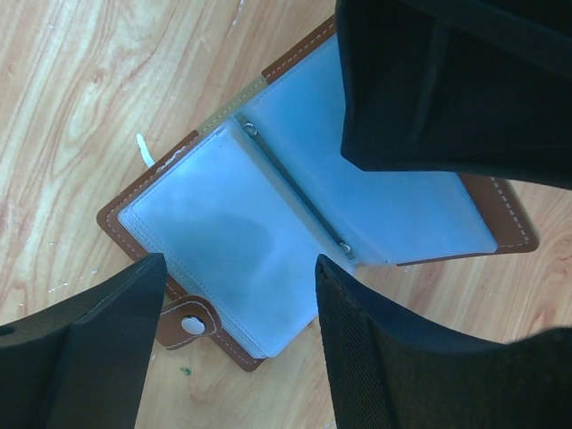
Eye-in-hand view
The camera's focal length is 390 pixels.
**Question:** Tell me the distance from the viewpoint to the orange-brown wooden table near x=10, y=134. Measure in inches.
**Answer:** 5.6 in

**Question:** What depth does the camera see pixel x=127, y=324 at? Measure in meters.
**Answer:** 0.101 m

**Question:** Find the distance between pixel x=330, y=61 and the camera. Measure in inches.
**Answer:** 5.1 in

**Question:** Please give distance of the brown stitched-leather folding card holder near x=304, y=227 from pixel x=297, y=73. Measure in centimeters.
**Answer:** 6.7 cm

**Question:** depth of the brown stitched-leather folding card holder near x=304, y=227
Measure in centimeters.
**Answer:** 17.4 cm

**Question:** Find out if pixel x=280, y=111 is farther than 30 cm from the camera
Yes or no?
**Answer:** no

